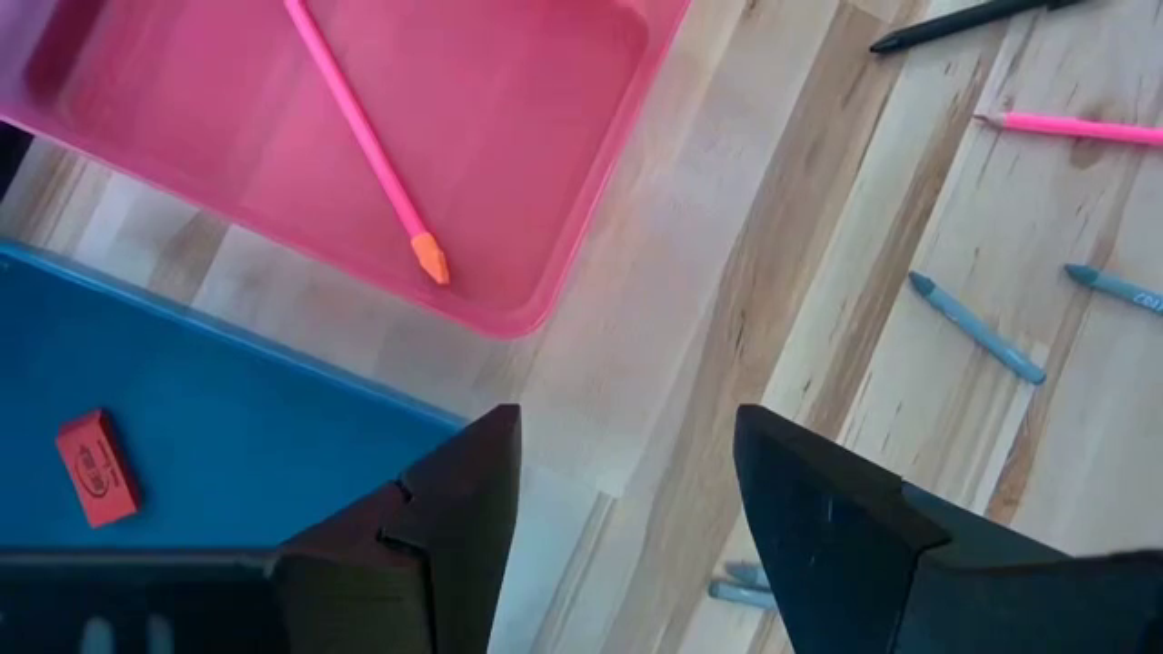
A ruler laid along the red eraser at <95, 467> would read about 0.050 metres.
